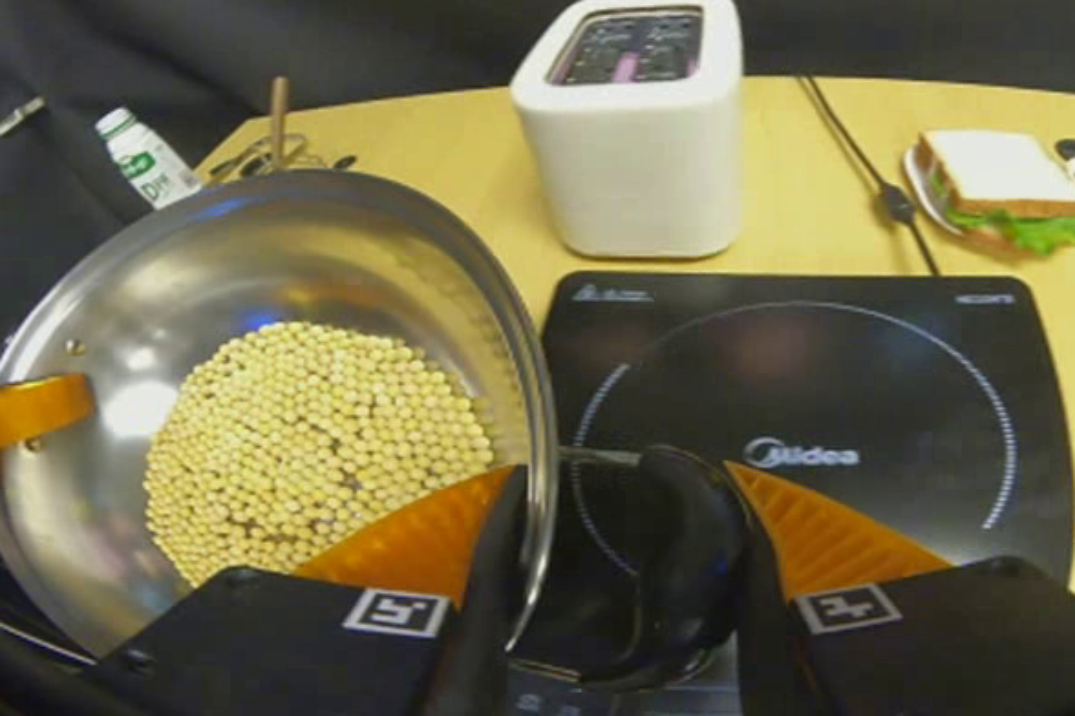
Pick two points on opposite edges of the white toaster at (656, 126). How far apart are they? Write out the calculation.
True span ≈ 11.4 cm
Edges: (521, 126), (743, 126)
Span in pixels = 743 - 521 = 222 px
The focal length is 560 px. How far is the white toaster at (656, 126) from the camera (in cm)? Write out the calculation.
Depth = focal length · true span / span in pixels = 560 · 11.4 / 222 = 28.8 cm
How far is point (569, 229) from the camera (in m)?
0.349
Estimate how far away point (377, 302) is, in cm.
21.3
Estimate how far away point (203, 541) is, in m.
0.150
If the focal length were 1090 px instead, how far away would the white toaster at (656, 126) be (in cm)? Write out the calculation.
Depth = focal length · true span / span in pixels = 1090 · 11.4 / 222 = 56.0 cm
